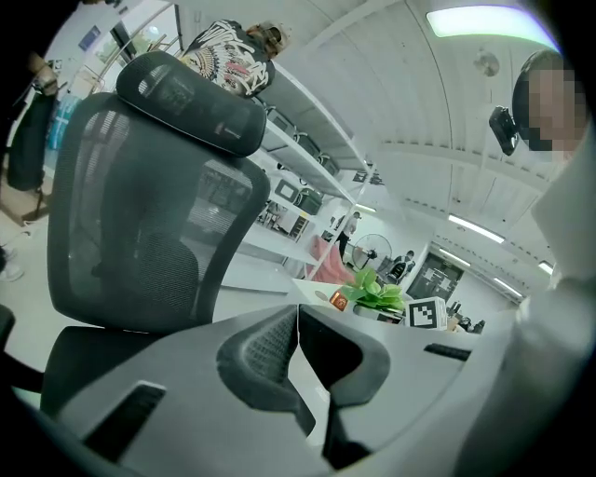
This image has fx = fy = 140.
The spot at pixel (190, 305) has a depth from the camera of 28 cm.
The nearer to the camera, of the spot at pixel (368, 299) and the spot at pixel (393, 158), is the spot at pixel (368, 299).
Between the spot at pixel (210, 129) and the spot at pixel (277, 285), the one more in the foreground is the spot at pixel (210, 129).
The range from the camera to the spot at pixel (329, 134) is 127 cm.
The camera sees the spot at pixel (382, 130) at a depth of 187 cm.
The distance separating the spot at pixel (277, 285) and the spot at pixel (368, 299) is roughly 155 cm.
